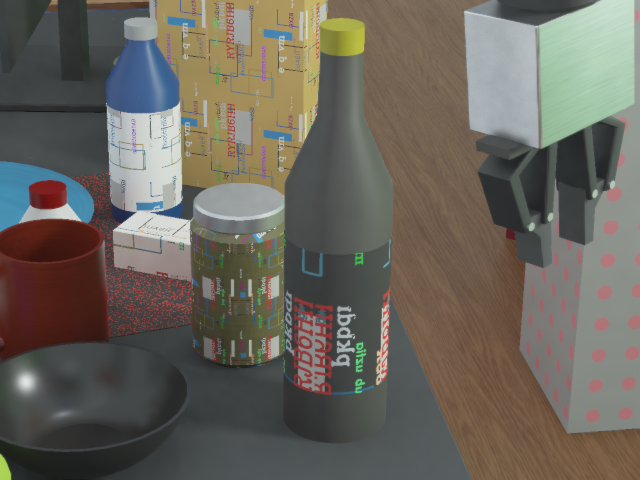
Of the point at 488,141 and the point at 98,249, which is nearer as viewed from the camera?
the point at 488,141

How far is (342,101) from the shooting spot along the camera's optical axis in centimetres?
106.5

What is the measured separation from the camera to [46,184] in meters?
1.27

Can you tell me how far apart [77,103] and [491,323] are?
1.39 metres

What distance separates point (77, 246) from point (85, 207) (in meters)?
0.24

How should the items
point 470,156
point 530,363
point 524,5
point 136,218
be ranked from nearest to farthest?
1. point 524,5
2. point 136,218
3. point 530,363
4. point 470,156

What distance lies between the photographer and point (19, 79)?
72.91 inches

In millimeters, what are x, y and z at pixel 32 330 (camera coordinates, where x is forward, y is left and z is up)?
(1196, 216, -68)

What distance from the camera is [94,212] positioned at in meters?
1.52

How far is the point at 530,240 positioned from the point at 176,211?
2.338 feet

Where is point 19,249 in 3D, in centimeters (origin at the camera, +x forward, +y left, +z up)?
(124.3, 23.5, -0.7)

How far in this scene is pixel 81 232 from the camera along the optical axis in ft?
4.08

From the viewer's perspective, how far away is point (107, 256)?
1433 mm

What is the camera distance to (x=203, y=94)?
1542mm

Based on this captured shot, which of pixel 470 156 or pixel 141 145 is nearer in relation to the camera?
pixel 141 145

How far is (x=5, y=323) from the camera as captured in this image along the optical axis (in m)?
1.21

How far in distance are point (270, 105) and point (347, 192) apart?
46.1cm
